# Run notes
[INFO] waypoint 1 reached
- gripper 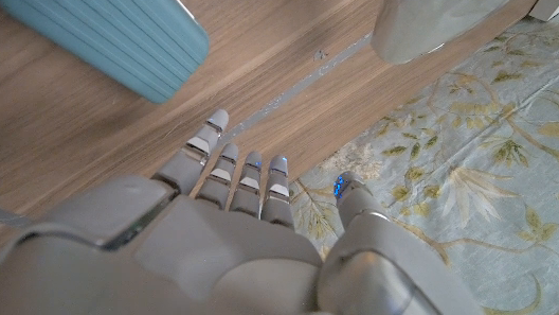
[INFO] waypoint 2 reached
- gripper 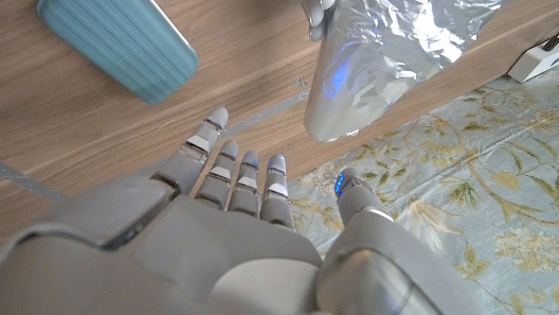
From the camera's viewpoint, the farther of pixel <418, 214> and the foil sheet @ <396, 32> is pixel <418, 214>.
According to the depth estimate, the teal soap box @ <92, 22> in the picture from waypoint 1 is 14.1cm from the camera.
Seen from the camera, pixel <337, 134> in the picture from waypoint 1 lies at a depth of 54.0cm.
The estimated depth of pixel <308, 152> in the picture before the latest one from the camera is 52.1cm.
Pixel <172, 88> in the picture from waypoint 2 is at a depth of 25.1cm.
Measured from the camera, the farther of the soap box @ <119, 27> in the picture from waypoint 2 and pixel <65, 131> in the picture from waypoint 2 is pixel <65, 131> in the picture from waypoint 2.
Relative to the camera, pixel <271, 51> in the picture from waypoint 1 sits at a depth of 29.3cm.
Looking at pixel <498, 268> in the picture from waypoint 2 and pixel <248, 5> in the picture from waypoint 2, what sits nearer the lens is pixel <248, 5> in the picture from waypoint 2.
